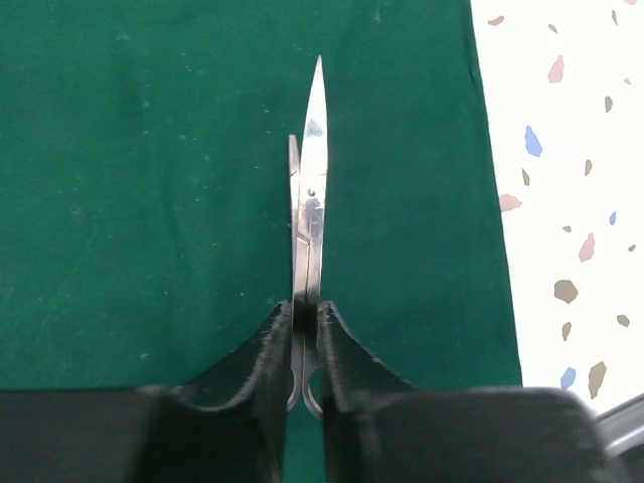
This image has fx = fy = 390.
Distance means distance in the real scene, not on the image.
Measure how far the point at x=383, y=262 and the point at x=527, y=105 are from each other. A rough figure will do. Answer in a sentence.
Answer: They're about 6in apart.
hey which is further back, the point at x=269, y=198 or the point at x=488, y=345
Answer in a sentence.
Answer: The point at x=488, y=345 is more distant.
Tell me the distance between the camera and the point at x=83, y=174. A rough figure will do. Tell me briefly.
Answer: Roughly 7in from the viewpoint.
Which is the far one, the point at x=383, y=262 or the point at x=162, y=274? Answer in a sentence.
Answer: The point at x=383, y=262, it's more distant.
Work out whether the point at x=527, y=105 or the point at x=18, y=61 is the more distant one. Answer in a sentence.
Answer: The more distant is the point at x=527, y=105.
